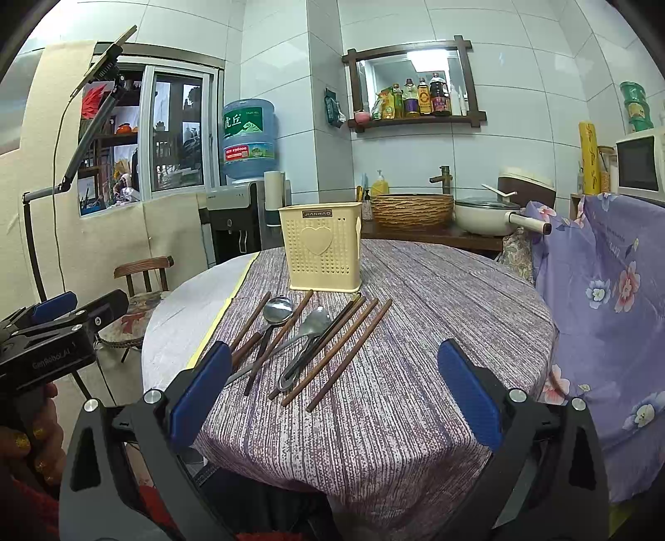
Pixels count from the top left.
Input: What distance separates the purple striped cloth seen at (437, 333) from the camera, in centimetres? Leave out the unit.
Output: 30.4
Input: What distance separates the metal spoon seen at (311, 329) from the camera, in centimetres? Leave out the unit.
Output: 33.1
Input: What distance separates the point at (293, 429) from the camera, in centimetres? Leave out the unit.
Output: 18.2
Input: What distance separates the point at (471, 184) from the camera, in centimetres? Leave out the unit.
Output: 114.0
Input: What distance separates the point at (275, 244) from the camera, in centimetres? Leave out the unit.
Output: 112.5
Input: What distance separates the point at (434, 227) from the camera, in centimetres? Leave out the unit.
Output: 98.8
